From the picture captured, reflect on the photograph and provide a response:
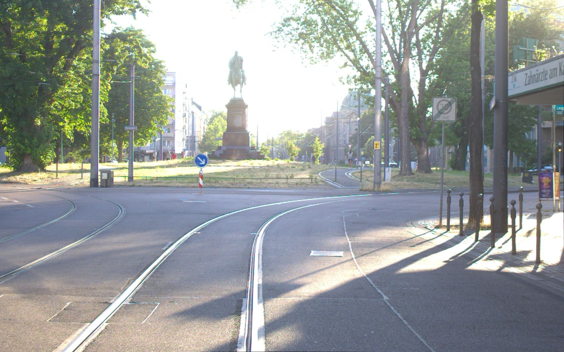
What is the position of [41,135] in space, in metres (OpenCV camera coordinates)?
(-15.08, -2.35, 63.69)

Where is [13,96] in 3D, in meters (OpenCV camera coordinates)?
(-16.74, -4.77, 63.18)

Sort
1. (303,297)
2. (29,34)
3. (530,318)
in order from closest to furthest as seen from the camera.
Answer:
(530,318), (303,297), (29,34)

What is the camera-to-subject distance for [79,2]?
5844 centimetres

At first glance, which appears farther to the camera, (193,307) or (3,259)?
(3,259)

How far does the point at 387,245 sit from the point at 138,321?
9.85 meters

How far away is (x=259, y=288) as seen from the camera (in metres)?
12.6

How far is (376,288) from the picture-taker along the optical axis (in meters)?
12.4

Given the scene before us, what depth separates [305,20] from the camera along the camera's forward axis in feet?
191

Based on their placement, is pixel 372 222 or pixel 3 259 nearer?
pixel 3 259

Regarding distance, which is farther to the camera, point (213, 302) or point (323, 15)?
point (323, 15)

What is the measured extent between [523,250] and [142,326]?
9.66 metres

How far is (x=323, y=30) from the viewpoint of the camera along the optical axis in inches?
2327

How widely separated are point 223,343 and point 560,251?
1078 centimetres

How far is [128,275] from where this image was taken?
13.2 metres

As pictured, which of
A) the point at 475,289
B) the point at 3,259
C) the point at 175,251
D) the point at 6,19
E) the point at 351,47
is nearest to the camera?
the point at 475,289

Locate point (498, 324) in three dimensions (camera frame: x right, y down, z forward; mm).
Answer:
(2145, 1485, 9872)

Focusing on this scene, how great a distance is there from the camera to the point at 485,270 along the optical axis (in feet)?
49.4

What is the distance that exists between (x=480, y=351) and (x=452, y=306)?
2658mm

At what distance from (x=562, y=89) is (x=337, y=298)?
596 inches

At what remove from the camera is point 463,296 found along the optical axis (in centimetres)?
1180

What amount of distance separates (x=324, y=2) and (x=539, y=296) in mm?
49317

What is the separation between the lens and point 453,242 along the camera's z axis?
2029 centimetres
